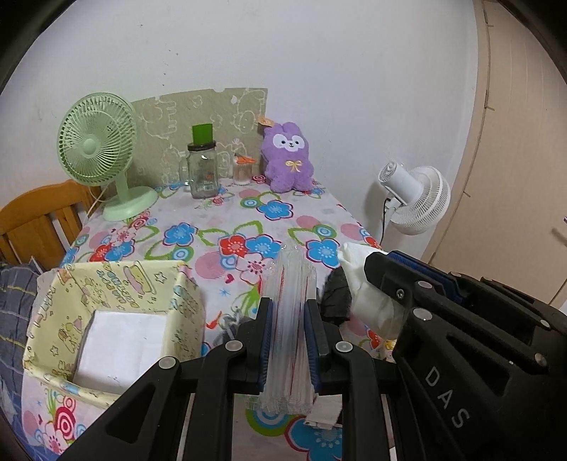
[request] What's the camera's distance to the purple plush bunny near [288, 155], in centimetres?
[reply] Roughly 55.0 cm.
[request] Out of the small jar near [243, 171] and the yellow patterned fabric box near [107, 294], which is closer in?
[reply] The yellow patterned fabric box.
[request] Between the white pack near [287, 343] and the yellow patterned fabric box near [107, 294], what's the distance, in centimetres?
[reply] Roughly 26.3 cm.
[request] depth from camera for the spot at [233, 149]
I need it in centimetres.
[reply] Roughly 60.9 cm.
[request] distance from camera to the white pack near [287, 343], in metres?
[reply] Roughly 0.115 m.
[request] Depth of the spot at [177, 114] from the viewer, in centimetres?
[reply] Roughly 48.3 cm.
